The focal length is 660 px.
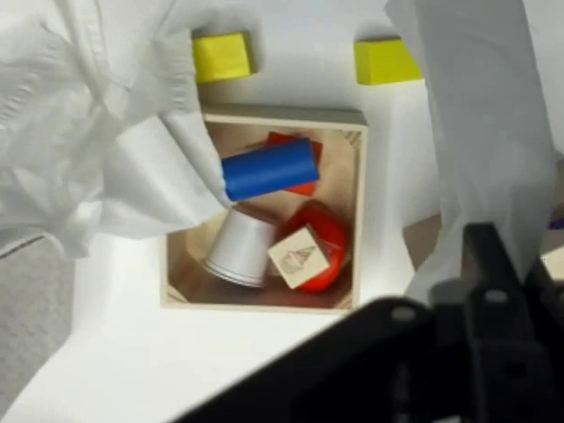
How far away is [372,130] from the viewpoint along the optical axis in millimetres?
483

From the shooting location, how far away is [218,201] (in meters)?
0.43

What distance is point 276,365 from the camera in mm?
108

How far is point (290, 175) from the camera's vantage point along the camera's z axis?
0.43 meters

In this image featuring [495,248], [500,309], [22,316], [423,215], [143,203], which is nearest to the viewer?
[500,309]

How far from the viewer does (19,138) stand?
38.1 cm

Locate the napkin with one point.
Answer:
(475, 68)

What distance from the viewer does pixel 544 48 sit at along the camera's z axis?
17.99 inches

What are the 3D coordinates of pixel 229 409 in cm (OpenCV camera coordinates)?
(-0.7, 2.9, 9.8)

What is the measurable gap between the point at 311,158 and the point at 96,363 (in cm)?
25.4

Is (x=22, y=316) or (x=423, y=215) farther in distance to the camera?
(x=423, y=215)

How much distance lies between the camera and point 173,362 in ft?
1.78

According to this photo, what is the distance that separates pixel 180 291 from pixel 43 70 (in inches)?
6.54

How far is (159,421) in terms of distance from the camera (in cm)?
55.8

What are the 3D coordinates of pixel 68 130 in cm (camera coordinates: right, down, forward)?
(-11.9, -4.6, 39.4)

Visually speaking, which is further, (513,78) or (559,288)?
(513,78)

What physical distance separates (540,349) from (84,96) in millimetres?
354

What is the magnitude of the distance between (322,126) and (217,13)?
0.394ft
